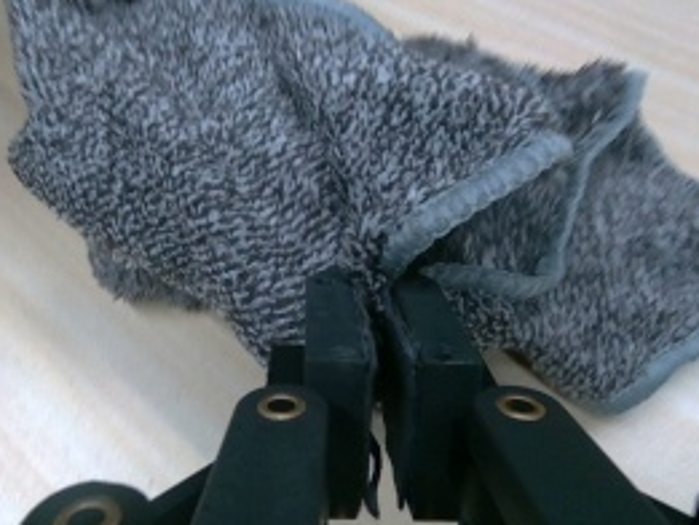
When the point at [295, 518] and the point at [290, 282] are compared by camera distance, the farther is the point at [290, 282].
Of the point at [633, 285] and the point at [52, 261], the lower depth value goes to the point at [633, 285].
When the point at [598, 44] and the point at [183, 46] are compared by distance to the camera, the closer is the point at [183, 46].
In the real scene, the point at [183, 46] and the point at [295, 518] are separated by 10 cm, point to point.
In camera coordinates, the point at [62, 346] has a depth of 15 cm.
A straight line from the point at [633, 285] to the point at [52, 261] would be 15 cm long.
